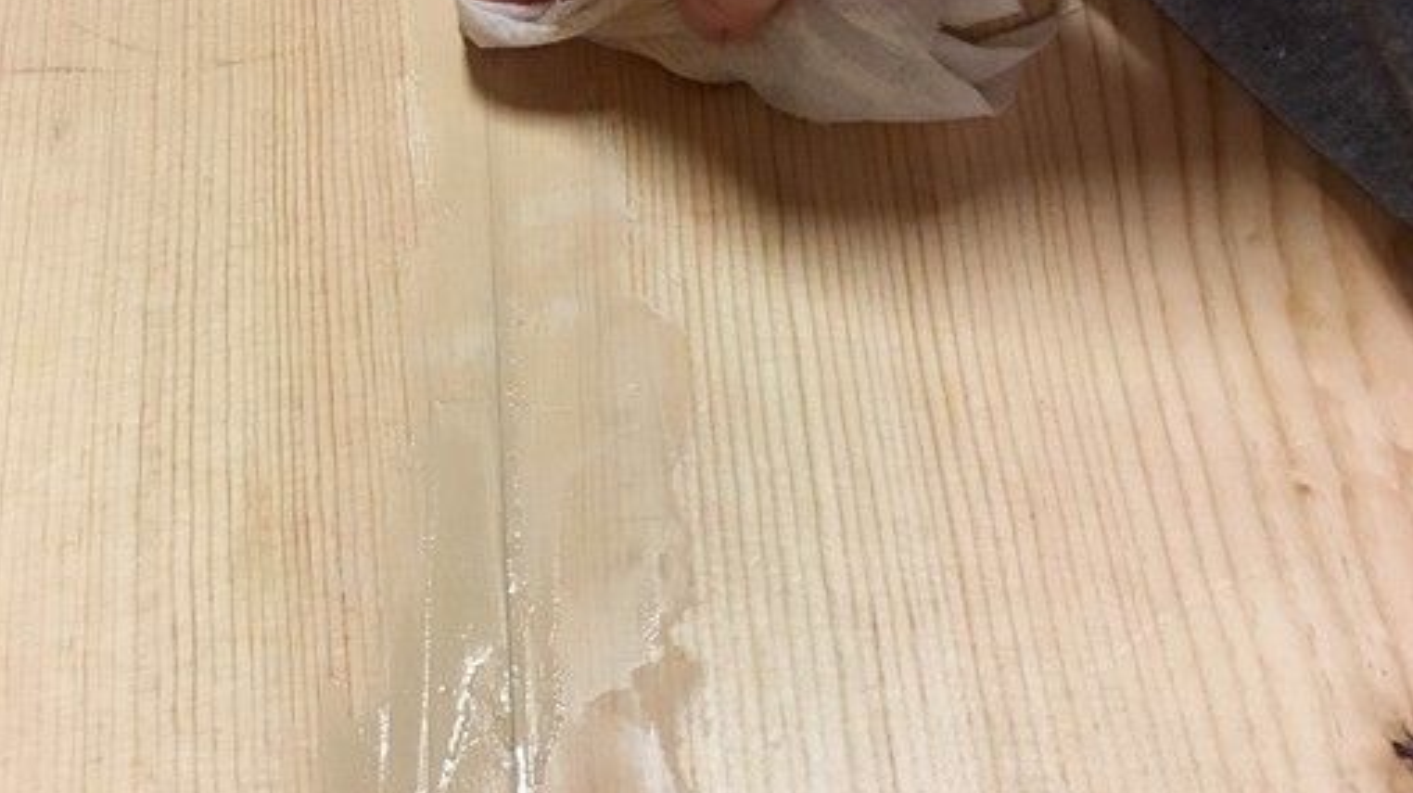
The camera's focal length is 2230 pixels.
Operator: What's the camera depth reading for the cloth rag at x=819, y=26, in centimeters?
Robot: 63.8 centimetres
